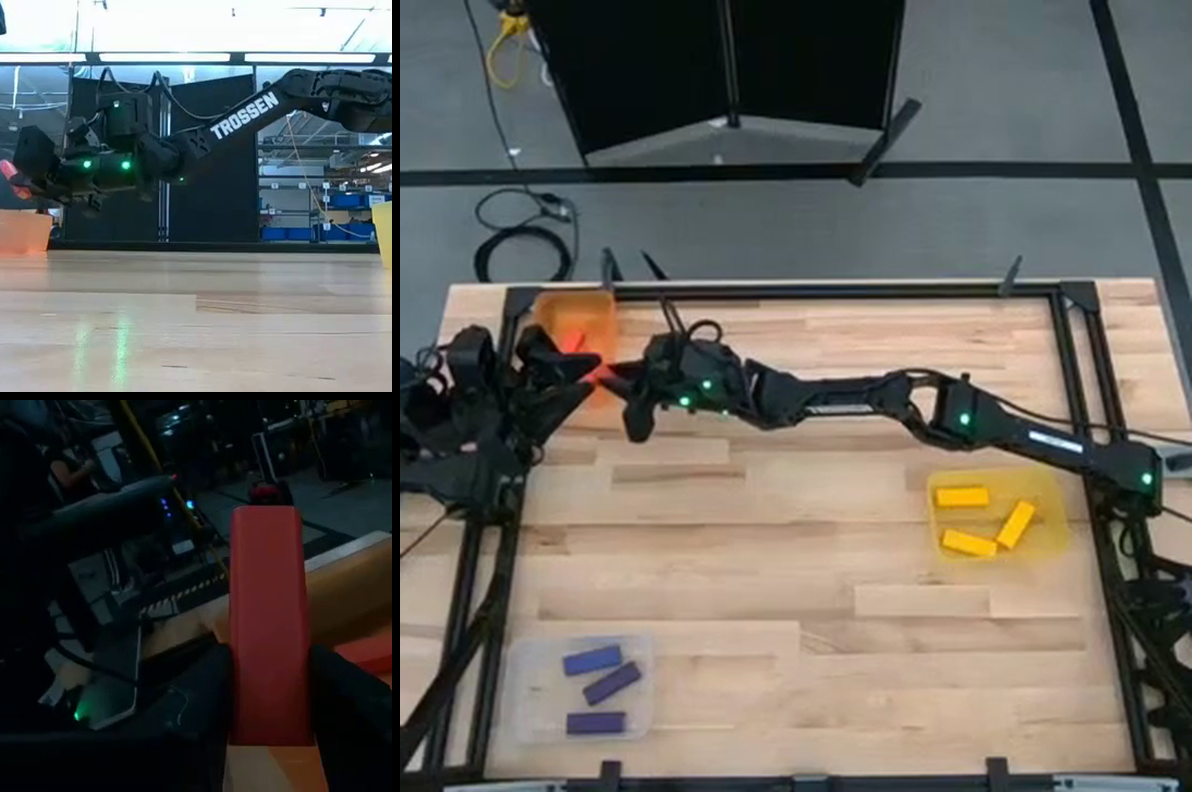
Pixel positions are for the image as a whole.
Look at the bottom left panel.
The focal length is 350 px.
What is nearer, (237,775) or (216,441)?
(237,775)

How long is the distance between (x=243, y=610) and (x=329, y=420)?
475.7 centimetres

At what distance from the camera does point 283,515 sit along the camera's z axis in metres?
0.108

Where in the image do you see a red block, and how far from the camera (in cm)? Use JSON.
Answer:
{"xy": [268, 607], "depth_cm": 9.7}

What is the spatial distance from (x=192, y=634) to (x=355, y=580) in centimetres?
18.4

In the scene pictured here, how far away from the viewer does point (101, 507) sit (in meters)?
0.538

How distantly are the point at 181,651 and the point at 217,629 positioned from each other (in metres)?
0.088

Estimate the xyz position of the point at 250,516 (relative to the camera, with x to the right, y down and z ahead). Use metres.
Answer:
(0.017, -0.025, 0.108)

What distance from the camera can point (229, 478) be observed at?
5.017 metres

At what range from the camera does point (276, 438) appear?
469.7 cm

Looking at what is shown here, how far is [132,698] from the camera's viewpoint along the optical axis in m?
0.273

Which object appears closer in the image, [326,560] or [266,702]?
[266,702]

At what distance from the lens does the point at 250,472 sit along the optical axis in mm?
4974

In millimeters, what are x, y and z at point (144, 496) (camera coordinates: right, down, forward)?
(-76, -149, 538)

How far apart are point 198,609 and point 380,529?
2.553m

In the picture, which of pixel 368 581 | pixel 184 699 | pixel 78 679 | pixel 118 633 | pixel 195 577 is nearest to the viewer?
pixel 184 699

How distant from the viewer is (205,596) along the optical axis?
260.6cm

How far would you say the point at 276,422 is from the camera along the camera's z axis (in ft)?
15.193
